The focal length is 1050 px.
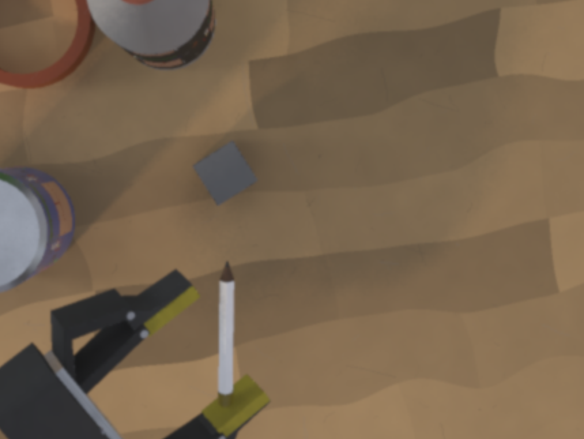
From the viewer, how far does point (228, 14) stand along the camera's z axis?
2.369ft

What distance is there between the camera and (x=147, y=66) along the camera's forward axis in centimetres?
71.6

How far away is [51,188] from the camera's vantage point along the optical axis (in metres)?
0.68

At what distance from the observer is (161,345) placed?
0.74 m

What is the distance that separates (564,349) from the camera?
74.8 cm

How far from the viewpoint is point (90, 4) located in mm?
570

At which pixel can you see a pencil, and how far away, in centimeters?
(226, 337), 61.4 centimeters

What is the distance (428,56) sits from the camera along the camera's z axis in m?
0.73
